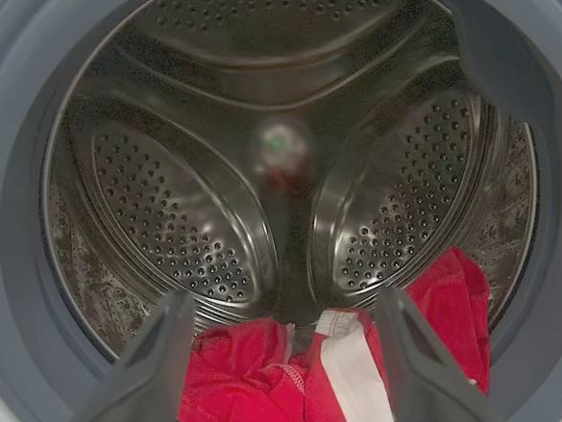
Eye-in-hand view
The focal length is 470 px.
Query: Would you say the clothes located at (342, 371) or the spot at (274, 229) is farther from the camera?
A: the clothes located at (342, 371)
B: the spot at (274, 229)
Result: B
Query: Distance from the clothes located at (342, 371) to the spot at (399, 319)?
A: 254 millimetres
B: 172 millimetres
Result: A
Query: Find the distance between the spot at (274, 229) and the spot at (244, 355).
A: 265 millimetres
B: 381 millimetres
Result: A
Query: how far past the spot at (549, 131) is the spot at (370, 119), depth-wise
A: 170 millimetres
B: 314 millimetres
C: 579 millimetres
D: 1070 millimetres
Result: B
Query: Which one is deeper in the image, the spot at (244, 355) or the spot at (399, 319)?
A: the spot at (244, 355)
B: the spot at (399, 319)
Result: A
Query: Between the spot at (354, 384) and the spot at (549, 131), how far is it?
A: 44 millimetres
B: 95 millimetres
C: 202 millimetres
D: 433 millimetres
Result: C
Query: How far does the spot at (370, 119) sit from the spot at (469, 349)?
A: 318 millimetres
B: 563 millimetres
Result: A
